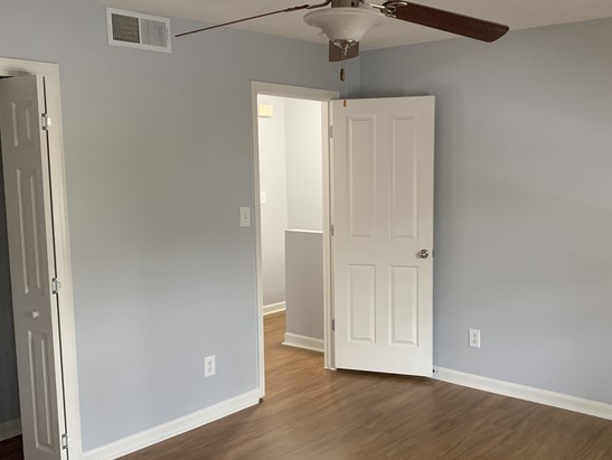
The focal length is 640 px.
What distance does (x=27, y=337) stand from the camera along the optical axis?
10.9ft

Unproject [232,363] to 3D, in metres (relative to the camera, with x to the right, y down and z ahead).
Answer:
(-0.48, 0.88, 4.24)

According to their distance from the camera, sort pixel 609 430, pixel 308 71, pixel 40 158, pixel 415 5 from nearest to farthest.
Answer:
pixel 415 5 → pixel 40 158 → pixel 609 430 → pixel 308 71

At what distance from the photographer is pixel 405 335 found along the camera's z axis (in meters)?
4.74

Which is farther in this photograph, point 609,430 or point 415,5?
point 609,430

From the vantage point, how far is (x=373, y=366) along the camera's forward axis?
487 cm

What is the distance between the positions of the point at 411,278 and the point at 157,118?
211 cm

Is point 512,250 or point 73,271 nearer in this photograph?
point 73,271

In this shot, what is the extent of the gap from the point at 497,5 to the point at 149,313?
8.52 ft

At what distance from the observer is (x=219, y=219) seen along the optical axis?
410cm

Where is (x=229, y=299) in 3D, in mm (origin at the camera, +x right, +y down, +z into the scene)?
(-489, 452, 4200)

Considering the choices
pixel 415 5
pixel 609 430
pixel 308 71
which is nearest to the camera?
pixel 415 5

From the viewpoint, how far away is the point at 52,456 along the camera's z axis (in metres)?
3.25

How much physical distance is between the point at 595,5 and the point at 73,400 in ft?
11.3

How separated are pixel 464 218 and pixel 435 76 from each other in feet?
3.42

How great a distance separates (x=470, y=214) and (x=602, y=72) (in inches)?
49.4

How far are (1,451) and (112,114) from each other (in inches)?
79.7

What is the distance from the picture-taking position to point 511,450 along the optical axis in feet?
11.5

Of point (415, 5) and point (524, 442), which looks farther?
point (524, 442)

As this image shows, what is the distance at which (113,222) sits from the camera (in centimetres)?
358

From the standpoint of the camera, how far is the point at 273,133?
6.88 metres

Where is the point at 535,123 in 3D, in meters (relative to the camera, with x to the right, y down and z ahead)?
(1.49, -0.69, 4.12)

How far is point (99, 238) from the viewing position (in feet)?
11.6
